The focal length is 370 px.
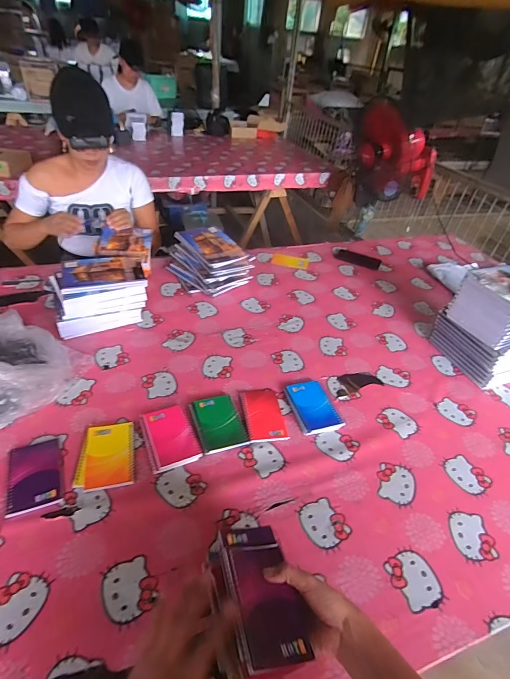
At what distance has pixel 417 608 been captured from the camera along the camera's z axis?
1.828 feet

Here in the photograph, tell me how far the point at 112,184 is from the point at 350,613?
1388mm

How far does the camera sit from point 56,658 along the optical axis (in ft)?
1.567

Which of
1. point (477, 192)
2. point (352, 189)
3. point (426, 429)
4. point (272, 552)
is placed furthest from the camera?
point (352, 189)

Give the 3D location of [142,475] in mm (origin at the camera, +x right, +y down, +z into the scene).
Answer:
(-204, 247, 676)

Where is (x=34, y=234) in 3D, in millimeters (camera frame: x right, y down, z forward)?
(-724, -346, 1219)

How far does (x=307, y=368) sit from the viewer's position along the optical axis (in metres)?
0.935

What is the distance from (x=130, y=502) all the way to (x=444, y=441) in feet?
2.142

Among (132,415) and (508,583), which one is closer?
(508,583)

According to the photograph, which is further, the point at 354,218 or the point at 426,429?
the point at 354,218

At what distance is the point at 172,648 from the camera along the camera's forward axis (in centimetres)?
40.1

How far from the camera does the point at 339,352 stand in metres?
1.004

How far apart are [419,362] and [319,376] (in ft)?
0.987

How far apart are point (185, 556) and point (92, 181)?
4.038ft

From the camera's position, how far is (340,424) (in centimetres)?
79.9

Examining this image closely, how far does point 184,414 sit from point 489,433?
686mm

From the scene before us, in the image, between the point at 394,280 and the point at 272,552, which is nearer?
the point at 272,552

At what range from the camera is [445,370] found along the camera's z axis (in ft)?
3.242

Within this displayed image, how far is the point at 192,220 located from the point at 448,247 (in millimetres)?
1724

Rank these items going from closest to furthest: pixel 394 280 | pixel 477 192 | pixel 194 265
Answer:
pixel 194 265 < pixel 394 280 < pixel 477 192

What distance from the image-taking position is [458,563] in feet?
2.018

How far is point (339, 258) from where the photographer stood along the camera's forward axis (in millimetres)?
1447

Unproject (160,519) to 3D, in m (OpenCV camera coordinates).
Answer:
(-0.157, 0.301, 0.619)
